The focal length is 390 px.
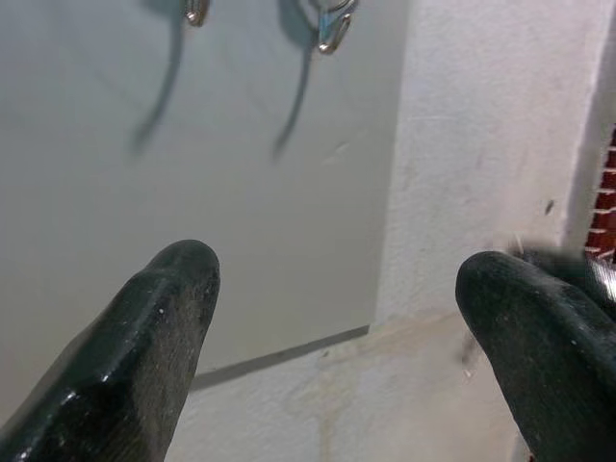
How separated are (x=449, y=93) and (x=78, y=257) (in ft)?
0.764

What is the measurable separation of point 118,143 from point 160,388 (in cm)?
11.2

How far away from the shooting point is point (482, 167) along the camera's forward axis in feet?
0.988

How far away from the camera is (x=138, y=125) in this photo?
0.497ft

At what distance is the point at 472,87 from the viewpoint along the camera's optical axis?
0.269 meters

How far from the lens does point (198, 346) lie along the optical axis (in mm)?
88

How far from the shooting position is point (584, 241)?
40.9 cm

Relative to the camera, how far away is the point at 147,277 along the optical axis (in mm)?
73

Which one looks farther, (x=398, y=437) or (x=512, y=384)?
(x=398, y=437)

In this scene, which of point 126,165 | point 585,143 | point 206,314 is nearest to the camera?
point 206,314

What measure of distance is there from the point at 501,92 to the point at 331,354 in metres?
0.228

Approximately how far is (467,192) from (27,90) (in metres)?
0.272

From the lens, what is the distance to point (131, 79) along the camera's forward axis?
14.6 centimetres

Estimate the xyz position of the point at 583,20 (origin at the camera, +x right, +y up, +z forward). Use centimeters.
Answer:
(23.4, 18.0, 33.4)

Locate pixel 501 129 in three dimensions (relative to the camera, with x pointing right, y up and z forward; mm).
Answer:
(149, 79, 304)

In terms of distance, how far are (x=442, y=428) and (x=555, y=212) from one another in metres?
0.246

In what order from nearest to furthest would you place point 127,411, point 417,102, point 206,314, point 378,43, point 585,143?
point 127,411 → point 206,314 → point 378,43 → point 417,102 → point 585,143

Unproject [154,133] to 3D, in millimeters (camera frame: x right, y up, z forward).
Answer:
(-62, 39, 156)

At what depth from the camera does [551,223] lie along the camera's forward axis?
400mm

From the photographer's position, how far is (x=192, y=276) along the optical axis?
0.264ft

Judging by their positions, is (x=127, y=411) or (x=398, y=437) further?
(x=398, y=437)

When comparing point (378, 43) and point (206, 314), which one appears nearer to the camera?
point (206, 314)

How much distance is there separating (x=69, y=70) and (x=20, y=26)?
17 mm
